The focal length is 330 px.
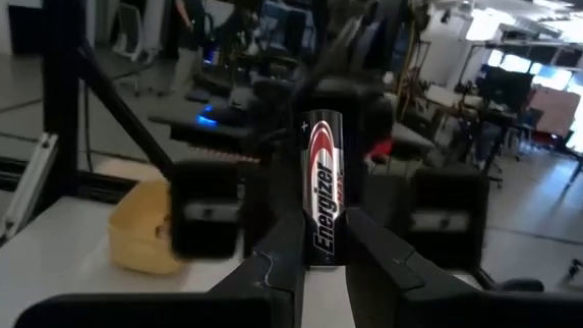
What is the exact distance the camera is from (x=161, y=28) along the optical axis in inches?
176.32

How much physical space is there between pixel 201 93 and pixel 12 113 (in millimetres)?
2749

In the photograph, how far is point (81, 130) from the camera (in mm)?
510

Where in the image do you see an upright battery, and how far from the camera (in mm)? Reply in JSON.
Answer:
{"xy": [325, 195], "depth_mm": 103}

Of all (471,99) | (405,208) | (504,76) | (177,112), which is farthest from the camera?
(471,99)

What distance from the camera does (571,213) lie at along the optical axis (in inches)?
159.93

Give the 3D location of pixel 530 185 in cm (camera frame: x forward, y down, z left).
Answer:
(479.0, 32.0, -348.7)

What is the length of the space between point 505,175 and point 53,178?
5693 millimetres

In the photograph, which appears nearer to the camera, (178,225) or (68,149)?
(178,225)

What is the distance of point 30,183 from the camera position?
441 mm

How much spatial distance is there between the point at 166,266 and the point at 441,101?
5017 mm

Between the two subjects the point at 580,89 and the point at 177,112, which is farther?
the point at 580,89

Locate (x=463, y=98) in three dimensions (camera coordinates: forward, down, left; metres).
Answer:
(4.598, -0.914, -2.394)

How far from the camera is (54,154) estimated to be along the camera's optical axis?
472mm

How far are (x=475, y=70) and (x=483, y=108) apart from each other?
1135 millimetres

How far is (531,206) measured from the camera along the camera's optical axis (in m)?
3.973

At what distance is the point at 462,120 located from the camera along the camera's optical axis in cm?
464.9

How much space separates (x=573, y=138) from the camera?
190.63 inches
